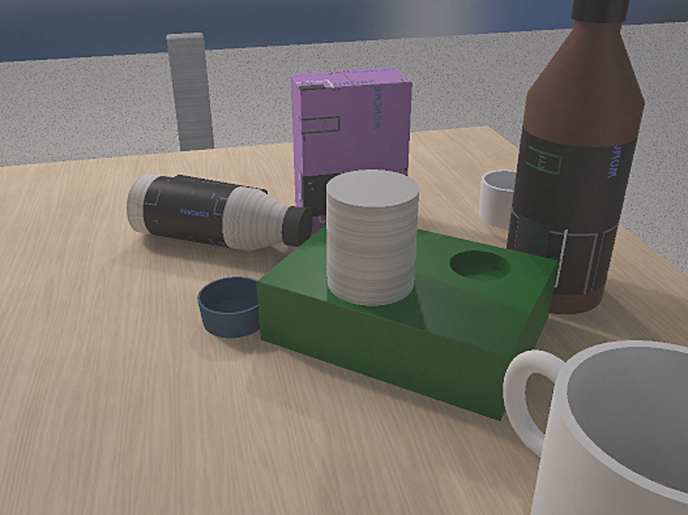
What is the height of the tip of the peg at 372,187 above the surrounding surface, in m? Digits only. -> 0.061
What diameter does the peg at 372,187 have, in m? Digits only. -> 0.051
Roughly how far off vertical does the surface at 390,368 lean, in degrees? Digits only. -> 0
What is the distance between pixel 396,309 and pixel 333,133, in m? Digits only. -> 0.172
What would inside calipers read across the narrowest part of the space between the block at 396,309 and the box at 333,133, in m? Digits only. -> 0.037
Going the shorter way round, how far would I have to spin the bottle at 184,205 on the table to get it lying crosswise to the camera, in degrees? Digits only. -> 18
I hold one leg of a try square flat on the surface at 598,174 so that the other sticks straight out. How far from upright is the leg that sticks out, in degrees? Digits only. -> 90
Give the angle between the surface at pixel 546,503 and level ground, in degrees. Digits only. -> 90
